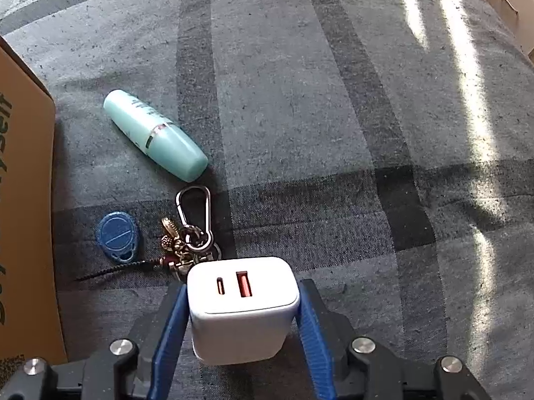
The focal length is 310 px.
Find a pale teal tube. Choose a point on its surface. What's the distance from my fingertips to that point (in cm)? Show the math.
Where the fingertips would meet: at (245, 293), depth: about 12.9 cm
Pale teal tube: at (158, 137), depth: about 17.1 cm
Ahead = object depth - fingertip depth = 17.1 - 12.9 = 4.2 cm
Right of the fingertips: about -5.0 cm
Down from the fingertips: about -7.9 cm
Distance = sqrt(ahead^2 + right^2 + down^2) = sqrt(4.2^2 + (-5.0)^2 + (-7.9)^2) = 10.2 cm
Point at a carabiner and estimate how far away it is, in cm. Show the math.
Location: (202, 249)
Edges: (180, 221), (210, 219)
Apparent size = sqrt((210 - 180)^2 + (221 - 219)^2) = 30 px
Physical size: about 1.7 cm
Depth = focal length * physical size / apparent size = 310 * 1.7 / 30 = 17.6 cm
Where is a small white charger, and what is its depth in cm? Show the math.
Location: (243, 303)
Edges: (190, 315), (298, 305)
Apparent size = sqrt((298 - 190)^2 + (315 - 305)^2) = 108 px
Physical size: about 3.8 cm
Depth = focal length * physical size / apparent size = 310 * 3.8 / 108 = 10.9 cm
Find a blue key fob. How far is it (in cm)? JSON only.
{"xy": [117, 231], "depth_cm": 17.2}
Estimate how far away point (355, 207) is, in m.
0.170
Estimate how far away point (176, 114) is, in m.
0.194
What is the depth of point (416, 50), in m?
0.200
